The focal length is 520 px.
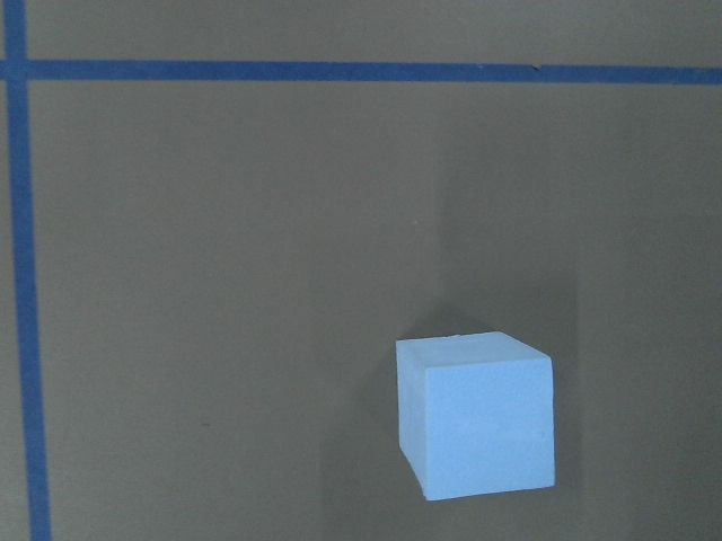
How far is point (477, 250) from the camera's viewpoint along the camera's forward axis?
11.51 inches

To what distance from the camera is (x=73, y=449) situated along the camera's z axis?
0.270 m

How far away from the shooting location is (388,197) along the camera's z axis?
0.932ft

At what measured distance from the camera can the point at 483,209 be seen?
0.956 ft

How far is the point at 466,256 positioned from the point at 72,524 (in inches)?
9.96

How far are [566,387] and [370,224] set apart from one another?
148 millimetres

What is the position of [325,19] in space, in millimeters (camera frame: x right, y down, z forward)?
(-19, -133, 274)

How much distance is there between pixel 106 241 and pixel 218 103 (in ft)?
0.298

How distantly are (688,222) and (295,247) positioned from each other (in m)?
0.231

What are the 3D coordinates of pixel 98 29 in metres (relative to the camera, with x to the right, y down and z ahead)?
(-0.130, -0.121, 0.259)

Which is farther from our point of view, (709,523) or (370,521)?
(709,523)

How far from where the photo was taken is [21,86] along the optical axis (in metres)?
0.257

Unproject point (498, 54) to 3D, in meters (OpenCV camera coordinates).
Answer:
(0.075, -0.120, 0.288)

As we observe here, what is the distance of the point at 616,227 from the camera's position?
0.302 metres

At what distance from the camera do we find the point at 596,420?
307 mm

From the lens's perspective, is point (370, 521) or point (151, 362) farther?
point (370, 521)

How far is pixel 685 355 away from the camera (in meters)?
0.312

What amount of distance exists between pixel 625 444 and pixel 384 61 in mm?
261

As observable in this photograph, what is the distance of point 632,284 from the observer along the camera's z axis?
305 millimetres

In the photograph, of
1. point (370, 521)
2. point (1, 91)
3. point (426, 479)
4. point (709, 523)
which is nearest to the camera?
point (426, 479)

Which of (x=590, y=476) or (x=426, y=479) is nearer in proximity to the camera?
(x=426, y=479)

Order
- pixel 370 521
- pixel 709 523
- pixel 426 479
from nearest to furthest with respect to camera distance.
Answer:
pixel 426 479
pixel 370 521
pixel 709 523

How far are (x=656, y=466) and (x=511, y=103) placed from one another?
23.2 centimetres
